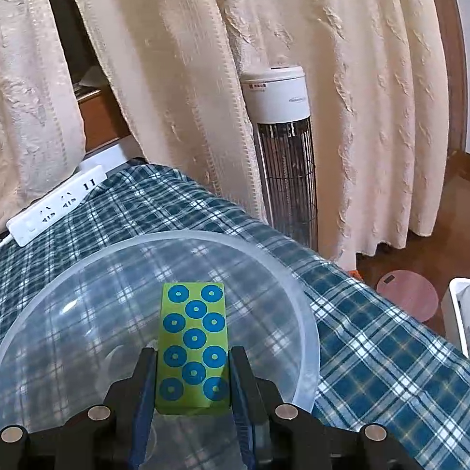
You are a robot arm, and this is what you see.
Operator: Judging by depth from the camera, is the green dotted block located at (x=192, y=364) closer or farther than the white power strip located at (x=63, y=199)?
A: farther
B: closer
Robot: B
Operator: hey, in this photo is the white power strip on the left or right side of the green dotted block located at (x=192, y=364)?
A: right
B: left
Robot: B
Operator: Would a finger opening of 0.04 m be too small for the green dotted block located at (x=192, y=364)?
A: No
B: Yes
Robot: A
Operator: Looking from the white power strip in the image, is the green dotted block located at (x=192, y=364) up or down?
A: down
B: up
Robot: A
